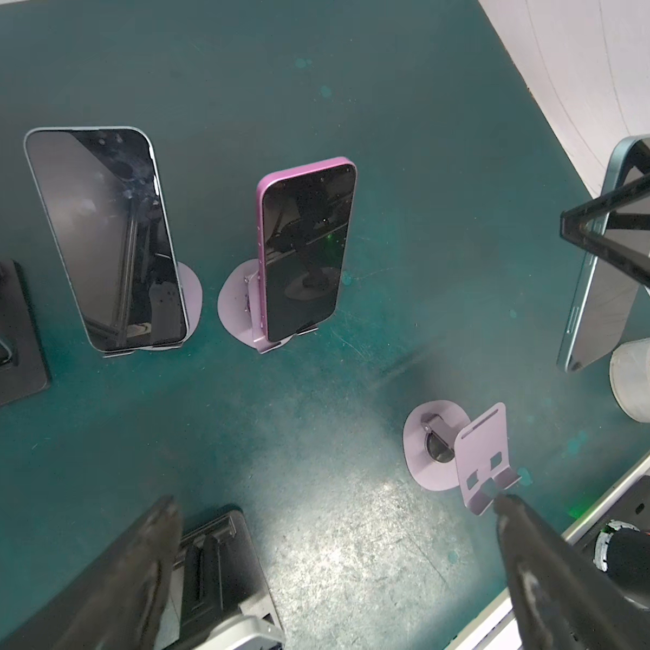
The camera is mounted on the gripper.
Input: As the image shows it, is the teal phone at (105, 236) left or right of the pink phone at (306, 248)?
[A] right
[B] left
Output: B
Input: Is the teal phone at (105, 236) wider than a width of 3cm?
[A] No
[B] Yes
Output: B
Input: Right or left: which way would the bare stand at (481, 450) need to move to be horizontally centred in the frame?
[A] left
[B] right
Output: A
